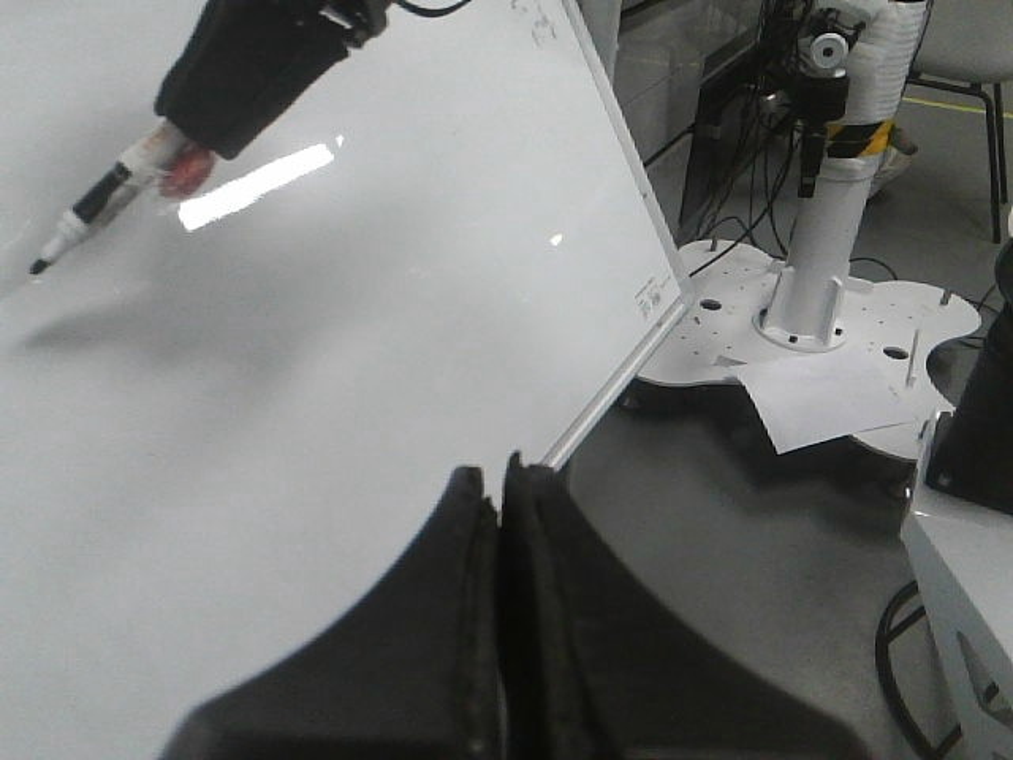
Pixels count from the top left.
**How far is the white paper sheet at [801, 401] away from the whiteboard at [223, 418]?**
160.4 centimeters

